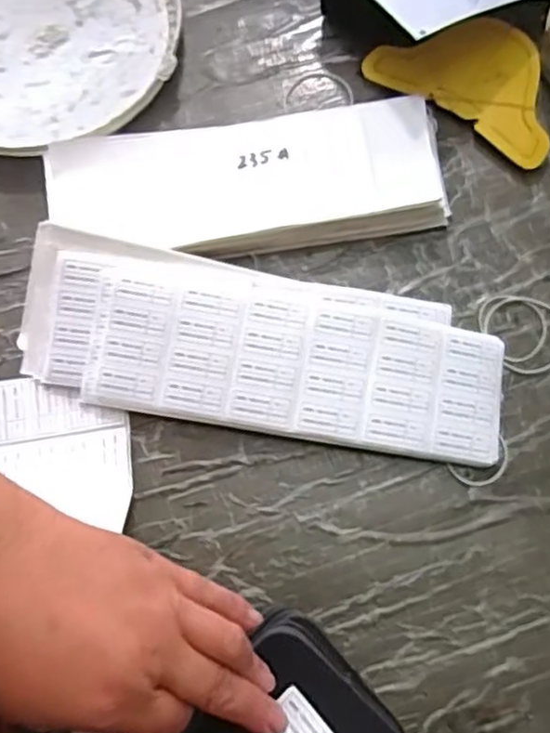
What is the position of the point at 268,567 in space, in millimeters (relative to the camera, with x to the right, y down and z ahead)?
(-2, 121, 412)

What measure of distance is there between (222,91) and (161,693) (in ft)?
1.323

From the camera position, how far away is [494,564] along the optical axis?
1.316ft

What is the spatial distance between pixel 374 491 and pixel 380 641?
8.7 cm

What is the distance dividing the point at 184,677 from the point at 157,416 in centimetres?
18.0

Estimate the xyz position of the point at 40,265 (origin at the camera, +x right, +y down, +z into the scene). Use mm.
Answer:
(-149, -66, 450)

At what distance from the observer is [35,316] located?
0.454 m

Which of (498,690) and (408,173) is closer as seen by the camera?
(498,690)

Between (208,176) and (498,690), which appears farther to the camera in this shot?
(208,176)

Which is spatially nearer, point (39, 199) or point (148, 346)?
point (148, 346)

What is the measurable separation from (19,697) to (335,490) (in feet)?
0.684

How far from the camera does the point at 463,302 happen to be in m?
0.445

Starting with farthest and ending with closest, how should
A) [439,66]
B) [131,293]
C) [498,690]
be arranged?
[439,66] → [131,293] → [498,690]

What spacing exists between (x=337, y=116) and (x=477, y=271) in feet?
0.475

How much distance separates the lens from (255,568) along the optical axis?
0.413m

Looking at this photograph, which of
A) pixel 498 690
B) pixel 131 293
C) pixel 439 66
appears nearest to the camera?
pixel 498 690

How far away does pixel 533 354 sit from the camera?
1.416 ft

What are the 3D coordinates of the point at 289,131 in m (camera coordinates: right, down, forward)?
(0.012, -0.162, 0.463)

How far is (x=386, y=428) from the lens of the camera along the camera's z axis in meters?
0.413

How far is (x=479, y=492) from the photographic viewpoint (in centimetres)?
41.4

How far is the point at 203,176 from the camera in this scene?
18.04 inches

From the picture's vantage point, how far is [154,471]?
43.3 cm
